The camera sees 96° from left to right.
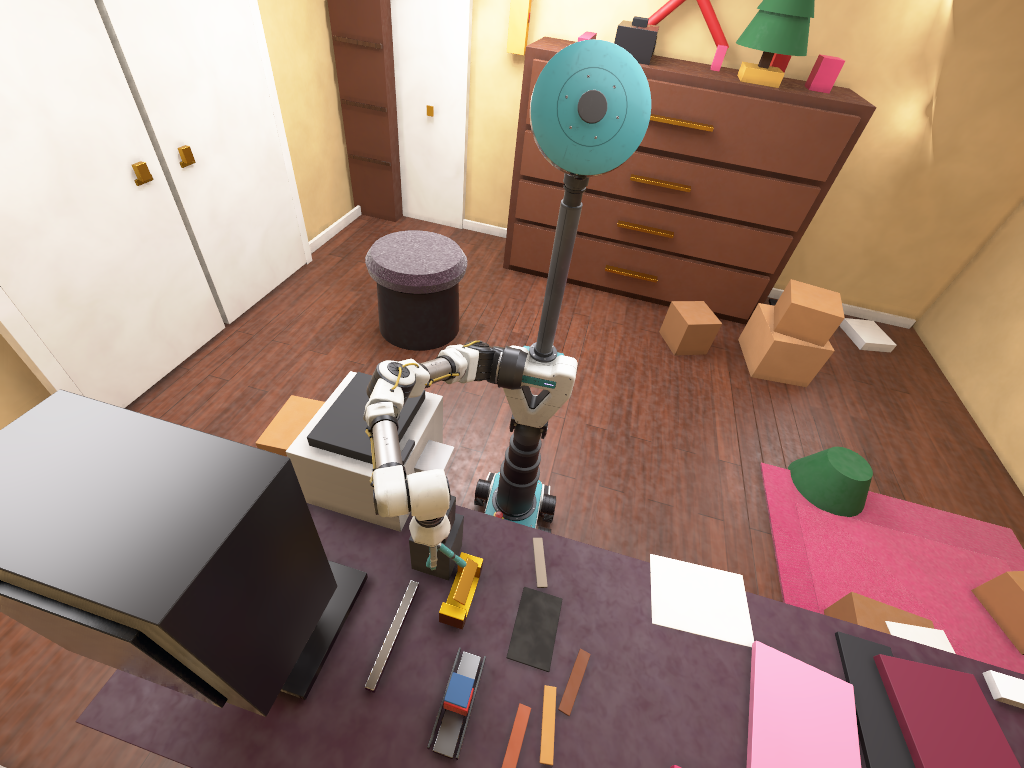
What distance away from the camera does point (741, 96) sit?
295.2 centimetres

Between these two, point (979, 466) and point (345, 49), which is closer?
point (979, 466)

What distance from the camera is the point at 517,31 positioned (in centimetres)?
350.0

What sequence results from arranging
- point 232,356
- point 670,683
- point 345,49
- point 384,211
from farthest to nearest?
point 384,211 > point 345,49 > point 232,356 > point 670,683

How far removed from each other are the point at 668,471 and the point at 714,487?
0.272 m

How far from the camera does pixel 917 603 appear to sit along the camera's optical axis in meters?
2.290

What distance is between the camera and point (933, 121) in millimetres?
3314

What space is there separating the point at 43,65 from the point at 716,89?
3.490 metres

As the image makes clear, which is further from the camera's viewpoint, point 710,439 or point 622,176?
point 622,176

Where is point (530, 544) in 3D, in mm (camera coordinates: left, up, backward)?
(-60, -519, -1490)

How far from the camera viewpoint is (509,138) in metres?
4.125

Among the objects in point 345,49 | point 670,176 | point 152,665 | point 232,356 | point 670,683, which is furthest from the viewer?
point 345,49

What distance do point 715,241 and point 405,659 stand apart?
3.512m

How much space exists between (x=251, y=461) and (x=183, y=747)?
85.0cm

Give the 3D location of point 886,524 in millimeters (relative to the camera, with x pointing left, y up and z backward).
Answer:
(-2130, -799, -2619)

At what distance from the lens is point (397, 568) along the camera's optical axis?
1389 mm

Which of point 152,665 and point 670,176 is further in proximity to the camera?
point 670,176

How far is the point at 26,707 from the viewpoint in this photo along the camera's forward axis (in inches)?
65.56

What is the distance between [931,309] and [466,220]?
4366 millimetres

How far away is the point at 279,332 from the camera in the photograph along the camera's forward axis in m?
3.284

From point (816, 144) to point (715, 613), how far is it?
3096 millimetres

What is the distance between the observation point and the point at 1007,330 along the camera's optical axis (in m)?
3.326

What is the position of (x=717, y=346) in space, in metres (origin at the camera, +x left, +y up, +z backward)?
(-1.665, 0.304, -3.731)
